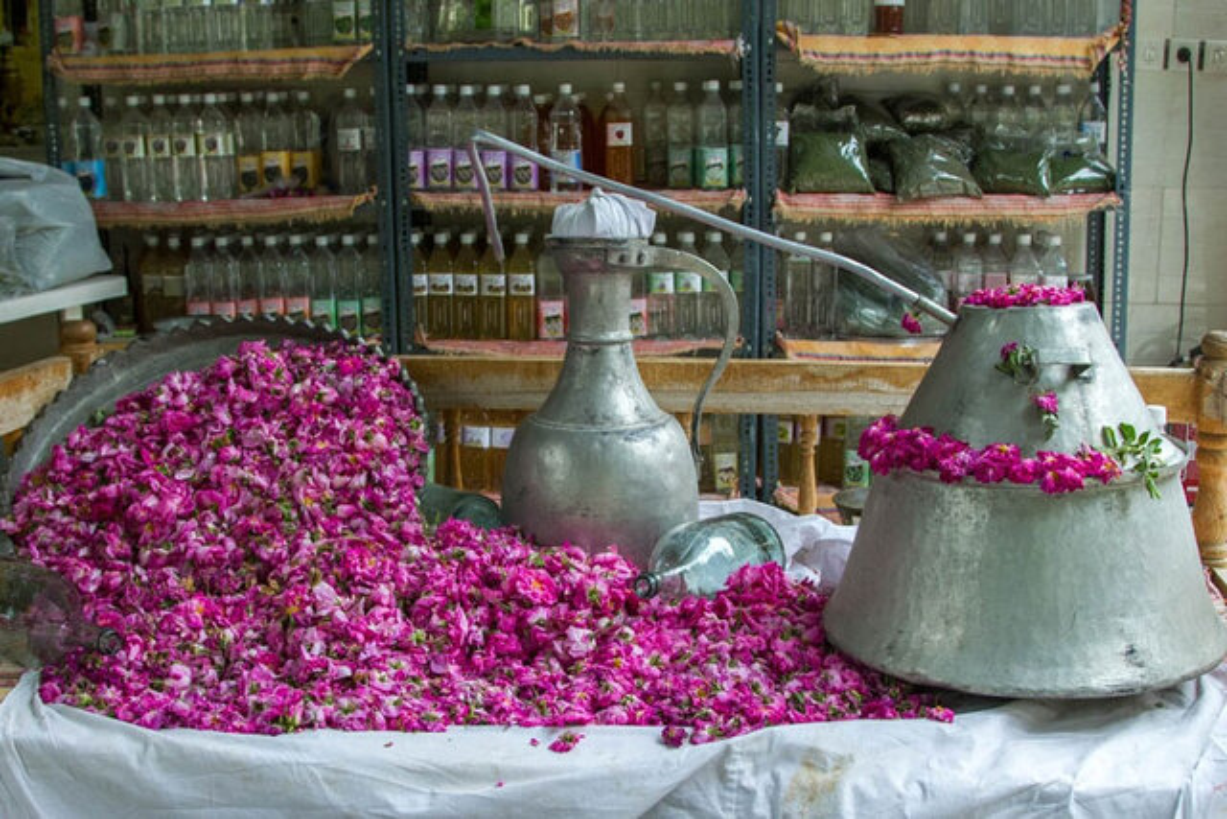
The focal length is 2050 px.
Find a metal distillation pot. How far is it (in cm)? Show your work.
Pixel: (606, 415)
Endpoints: (587, 549), (629, 242)
Size in the image = sqrt((629 - 587)**2 + (549 - 242)**2) = 310 px
Physical size ~ 50.6 cm
Depth = focal length * physical size / size in the image = 2050 * 50.6 / 310 = 334.6 cm
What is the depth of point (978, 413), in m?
3.036
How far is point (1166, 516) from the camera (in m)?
3.031
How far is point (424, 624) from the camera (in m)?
3.154
